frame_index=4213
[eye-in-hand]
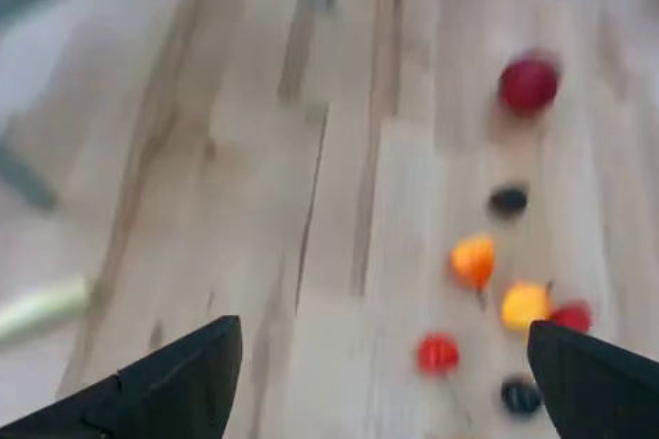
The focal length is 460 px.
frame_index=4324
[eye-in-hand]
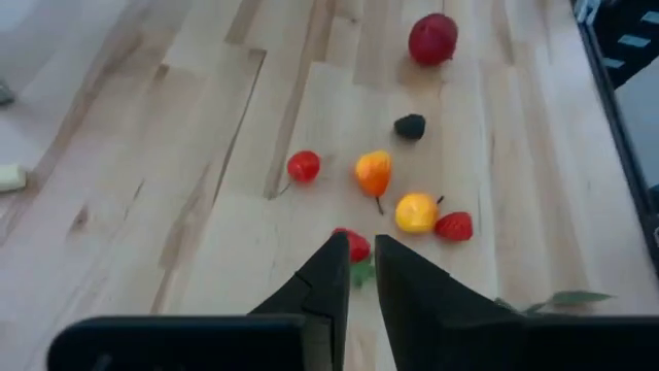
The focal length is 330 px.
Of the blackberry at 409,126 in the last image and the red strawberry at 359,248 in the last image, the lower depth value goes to the red strawberry.
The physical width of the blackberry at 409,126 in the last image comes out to 3 cm.
